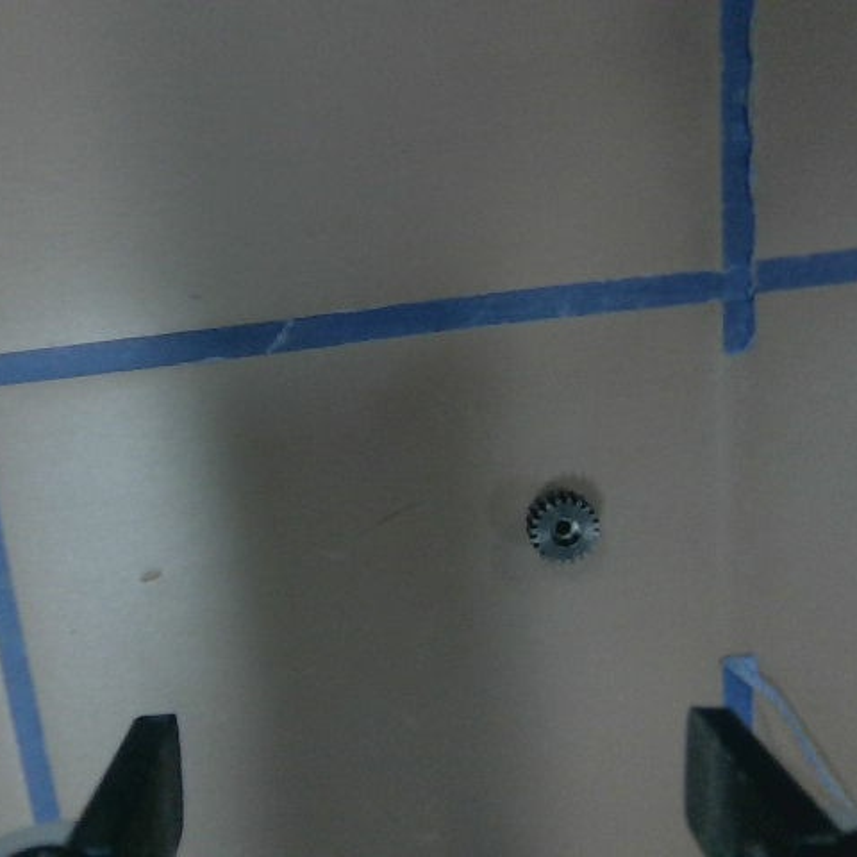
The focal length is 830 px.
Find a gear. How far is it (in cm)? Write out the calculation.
Position in the image: (563, 525)
Endpoints: (536, 499), (589, 552)
Size in pixels = sqrt((589 - 536)**2 + (552 - 499)**2) = 75 px
True size ~ 2.4 cm
Depth = focal length * true size / size in pixels = 830 * 2.4 / 75 = 26.6 cm
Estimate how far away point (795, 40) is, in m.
0.235
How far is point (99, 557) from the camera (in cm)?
27.4
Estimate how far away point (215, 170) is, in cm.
24.7
